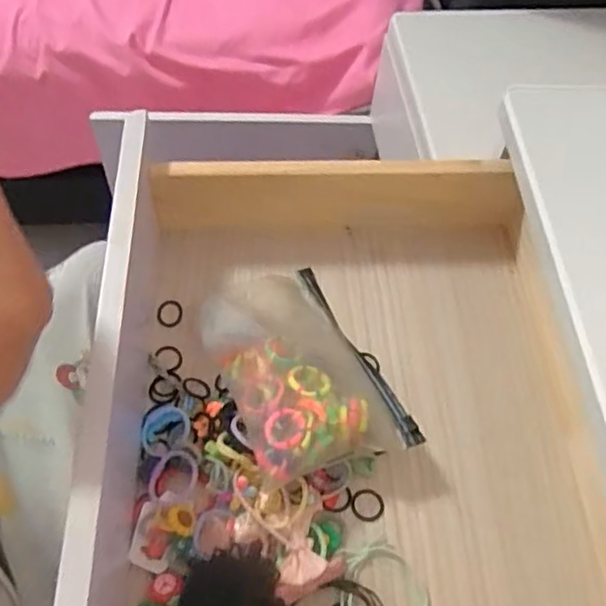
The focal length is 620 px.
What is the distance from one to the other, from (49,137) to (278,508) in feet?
2.386

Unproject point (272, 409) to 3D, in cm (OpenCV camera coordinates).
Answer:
(-1.9, 6.5, 38.1)

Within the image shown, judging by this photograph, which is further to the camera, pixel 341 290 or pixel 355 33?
pixel 355 33

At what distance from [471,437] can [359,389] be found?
0.086 m

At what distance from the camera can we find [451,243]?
1.721ft

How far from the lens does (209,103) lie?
34.03 inches

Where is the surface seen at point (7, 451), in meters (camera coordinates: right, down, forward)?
(-0.255, 0.128, 0.538)

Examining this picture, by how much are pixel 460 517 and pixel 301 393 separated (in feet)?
0.425

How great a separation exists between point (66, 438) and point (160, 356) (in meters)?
0.181

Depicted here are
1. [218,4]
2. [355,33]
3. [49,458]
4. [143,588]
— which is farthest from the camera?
[218,4]

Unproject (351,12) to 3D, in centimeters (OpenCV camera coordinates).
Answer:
(6.8, -40.5, 86.7)

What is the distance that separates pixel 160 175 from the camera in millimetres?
462

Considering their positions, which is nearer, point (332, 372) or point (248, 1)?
point (332, 372)

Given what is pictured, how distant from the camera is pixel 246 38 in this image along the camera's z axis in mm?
870

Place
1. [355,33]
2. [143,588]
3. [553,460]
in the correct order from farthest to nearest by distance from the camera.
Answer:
[355,33] → [553,460] → [143,588]

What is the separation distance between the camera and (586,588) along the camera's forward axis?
36.0cm

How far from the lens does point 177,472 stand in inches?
15.54

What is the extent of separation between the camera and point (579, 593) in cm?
35.9

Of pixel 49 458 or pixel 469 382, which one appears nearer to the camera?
pixel 469 382

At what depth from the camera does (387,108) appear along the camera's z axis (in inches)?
33.18

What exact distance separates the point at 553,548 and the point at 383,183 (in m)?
0.275

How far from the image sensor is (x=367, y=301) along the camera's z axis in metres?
0.478

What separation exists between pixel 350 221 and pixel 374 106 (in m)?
0.394
